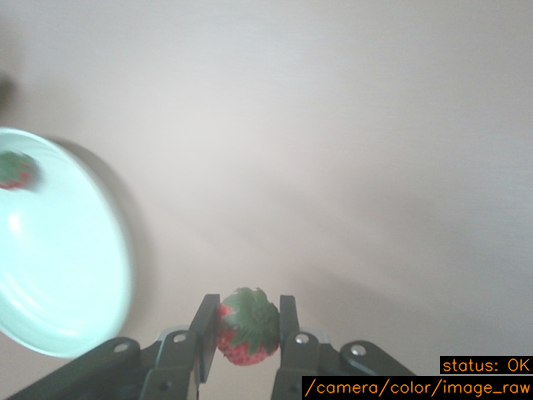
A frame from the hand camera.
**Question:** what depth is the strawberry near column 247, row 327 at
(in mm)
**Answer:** 135 mm

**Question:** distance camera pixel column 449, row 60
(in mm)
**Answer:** 175 mm

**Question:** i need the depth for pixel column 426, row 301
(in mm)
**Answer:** 206 mm

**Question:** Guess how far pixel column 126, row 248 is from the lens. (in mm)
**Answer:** 244 mm

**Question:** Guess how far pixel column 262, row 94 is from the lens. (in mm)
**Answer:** 209 mm

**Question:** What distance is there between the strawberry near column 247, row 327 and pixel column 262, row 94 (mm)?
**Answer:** 143 mm

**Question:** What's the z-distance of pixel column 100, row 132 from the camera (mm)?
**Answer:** 252 mm

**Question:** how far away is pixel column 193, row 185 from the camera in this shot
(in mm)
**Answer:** 238 mm

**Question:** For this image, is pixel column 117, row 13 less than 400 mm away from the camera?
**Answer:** Yep

